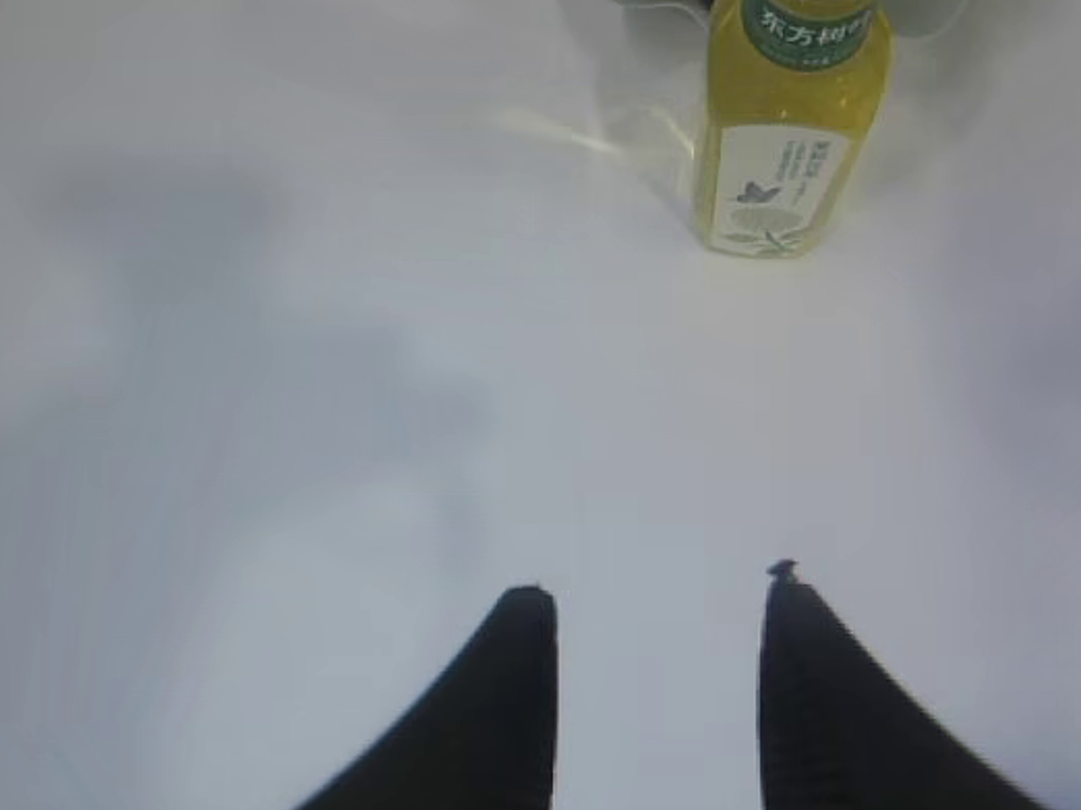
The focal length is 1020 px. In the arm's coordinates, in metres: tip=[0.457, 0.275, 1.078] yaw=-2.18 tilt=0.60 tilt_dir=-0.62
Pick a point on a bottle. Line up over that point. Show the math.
Bottle: pixel (800, 32)
Spot straight below the gripper: (642, 636)
Offset right in the picture: about 0.045 m
Offset up in the picture: about 0.177 m
Picture right, in the arm's axes = (cos(yaw), sin(yaw)) = (cos(-2.18), sin(-2.18)) = (-0.572, -0.820)
Picture up, in the arm's axes = (-sin(yaw), cos(yaw)) = (0.820, -0.572)
Move = offset right * picture right + offset up * picture up = 0.045 * (-0.572, -0.820) + 0.177 * (0.820, -0.572) = (0.119, -0.138) m
New position = tip + move = (0.457, 0.275) + (0.119, -0.138) = (0.576, 0.137) m
Distance to move = sqrt(0.119^2 + (-0.138)^2) = 0.182 m
Lined up to begin with (within 0.02 m)? 0.182 >= 0.02, so no
